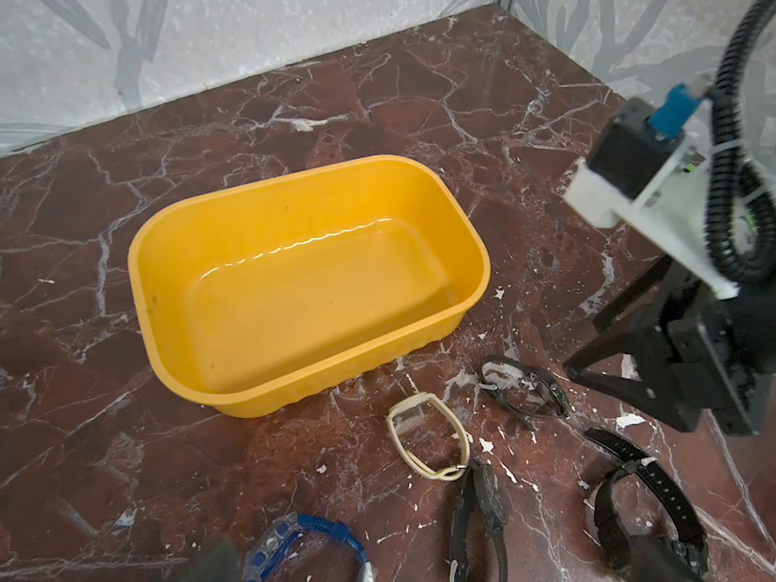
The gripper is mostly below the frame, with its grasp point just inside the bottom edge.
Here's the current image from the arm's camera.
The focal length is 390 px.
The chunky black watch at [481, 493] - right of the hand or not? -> yes
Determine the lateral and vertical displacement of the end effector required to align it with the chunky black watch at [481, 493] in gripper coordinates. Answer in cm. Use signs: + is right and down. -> [2.9, 11.7]
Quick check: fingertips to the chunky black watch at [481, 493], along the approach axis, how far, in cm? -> 12.6
